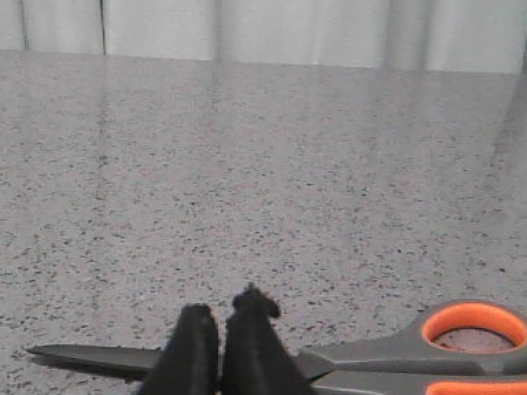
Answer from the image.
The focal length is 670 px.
To land the fingertips on the whole scissors at column 428, row 375, translate the gripper 7.2 centimetres right, 7.8 centimetres down and 9.4 centimetres forward.
